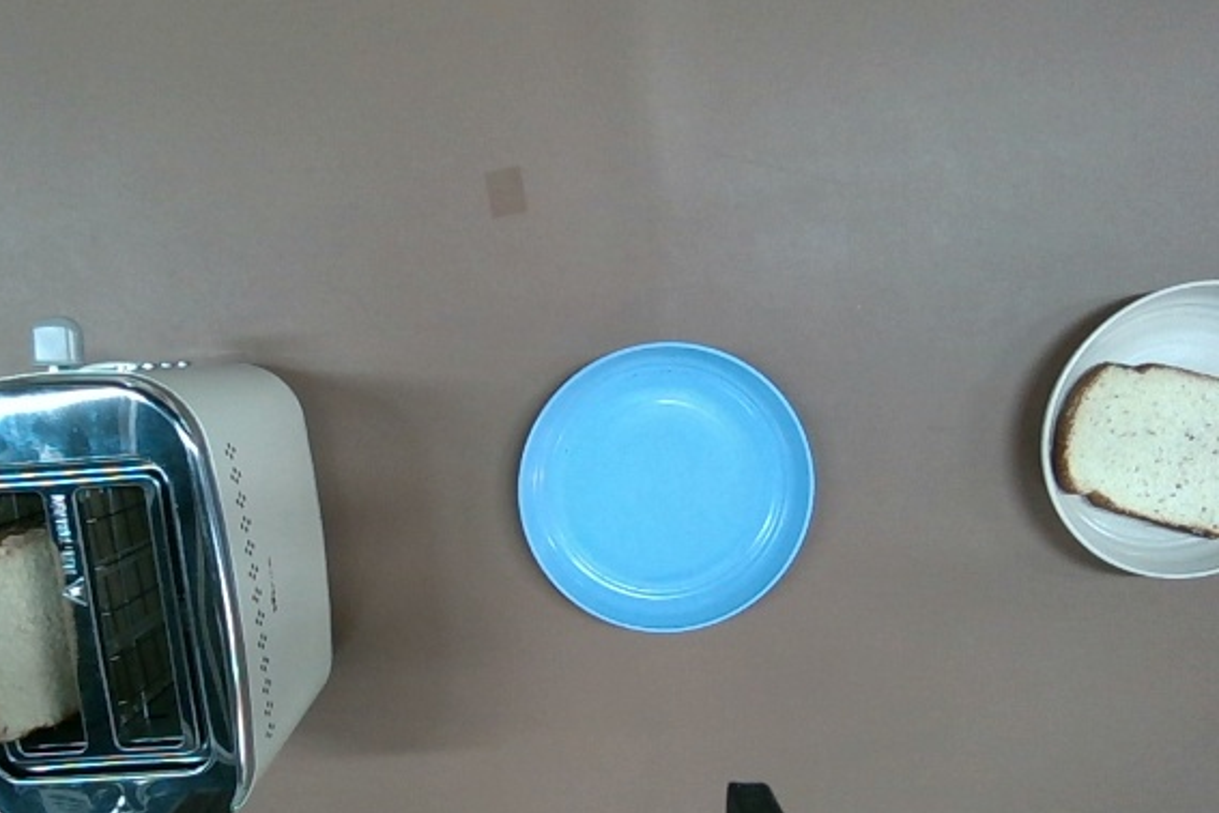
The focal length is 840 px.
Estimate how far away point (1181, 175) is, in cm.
54.2
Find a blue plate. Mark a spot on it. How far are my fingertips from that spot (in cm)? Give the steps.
Where the fingertips would meet: at (485, 801), depth ≈ 16.4 cm
Blue plate: at (665, 489), depth ≈ 57.7 cm
Forward = object depth − fingertip depth = 57.7 − 16.4 = 41.3 cm
Right of the fingertips ≈ 9.8 cm
Down from the fingertips ≈ -6.0 cm
Distance = √(forward² + right² + down²) = √(41.3² + 9.8² + (-6.0)²) = 42.9 cm
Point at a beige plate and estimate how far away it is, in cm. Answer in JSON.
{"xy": [1134, 558], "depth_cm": 57.1}
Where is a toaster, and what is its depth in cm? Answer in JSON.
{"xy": [263, 545], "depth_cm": 46.5}
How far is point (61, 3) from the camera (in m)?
0.538
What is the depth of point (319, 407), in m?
0.581
